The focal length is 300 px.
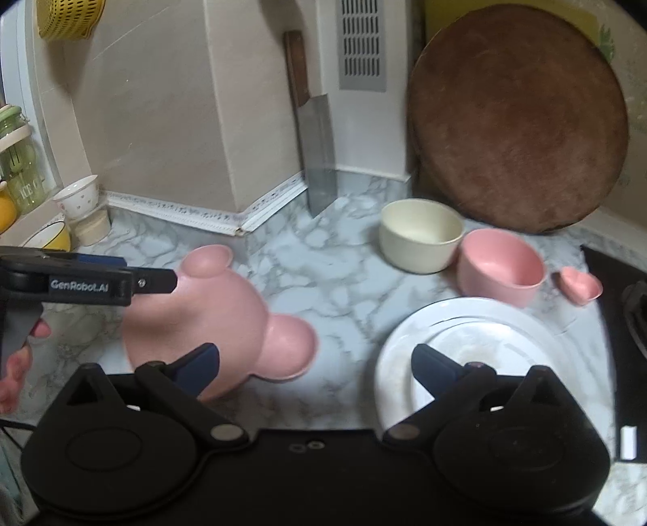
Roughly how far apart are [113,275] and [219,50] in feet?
0.841

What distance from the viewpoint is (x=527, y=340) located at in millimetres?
249

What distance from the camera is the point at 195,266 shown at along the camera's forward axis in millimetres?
374

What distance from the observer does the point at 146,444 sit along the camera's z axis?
0.046 metres

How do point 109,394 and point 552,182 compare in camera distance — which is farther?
point 552,182

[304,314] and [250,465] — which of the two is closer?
[250,465]

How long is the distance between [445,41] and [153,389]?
470 millimetres

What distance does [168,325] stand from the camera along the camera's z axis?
1.034 ft

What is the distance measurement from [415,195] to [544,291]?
0.299 meters

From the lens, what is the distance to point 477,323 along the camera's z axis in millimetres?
273

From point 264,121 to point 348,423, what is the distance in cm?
35.8

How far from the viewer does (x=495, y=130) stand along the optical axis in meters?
0.349

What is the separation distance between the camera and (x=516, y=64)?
0.267 metres

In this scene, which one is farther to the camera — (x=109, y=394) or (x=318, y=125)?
(x=318, y=125)

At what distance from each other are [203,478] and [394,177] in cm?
50.5

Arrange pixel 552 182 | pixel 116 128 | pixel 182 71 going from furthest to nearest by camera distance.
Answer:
pixel 116 128
pixel 552 182
pixel 182 71

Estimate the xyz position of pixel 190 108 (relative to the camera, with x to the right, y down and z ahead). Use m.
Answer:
(-0.150, -0.196, 0.293)

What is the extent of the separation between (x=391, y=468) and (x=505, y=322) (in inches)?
11.20

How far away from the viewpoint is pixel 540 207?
15.28 inches

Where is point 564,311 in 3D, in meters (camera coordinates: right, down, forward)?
(0.326, 0.048, 0.296)

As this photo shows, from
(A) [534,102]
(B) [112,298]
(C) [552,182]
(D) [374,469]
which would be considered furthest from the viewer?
(C) [552,182]

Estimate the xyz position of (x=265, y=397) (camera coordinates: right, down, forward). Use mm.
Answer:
(-48, 110, 254)

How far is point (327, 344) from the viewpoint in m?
0.297
